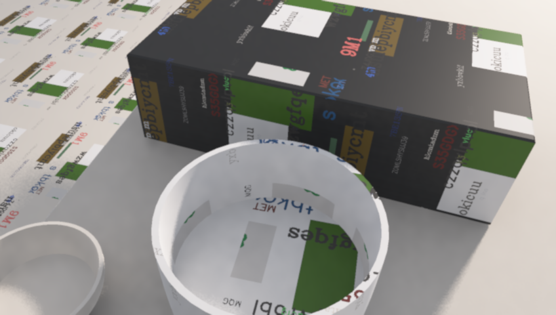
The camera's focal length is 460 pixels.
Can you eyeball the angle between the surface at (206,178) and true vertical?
1°
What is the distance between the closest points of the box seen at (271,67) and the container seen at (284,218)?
0.7 in
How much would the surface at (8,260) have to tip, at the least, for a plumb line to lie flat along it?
25°
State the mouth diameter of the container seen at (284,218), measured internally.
3.2 in
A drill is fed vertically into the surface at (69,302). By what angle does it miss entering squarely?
0°
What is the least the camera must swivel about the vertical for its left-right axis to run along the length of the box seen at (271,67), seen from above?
18°
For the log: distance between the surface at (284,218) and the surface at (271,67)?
2.8 in
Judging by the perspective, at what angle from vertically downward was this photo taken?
47°
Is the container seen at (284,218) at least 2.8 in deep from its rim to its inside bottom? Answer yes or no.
No
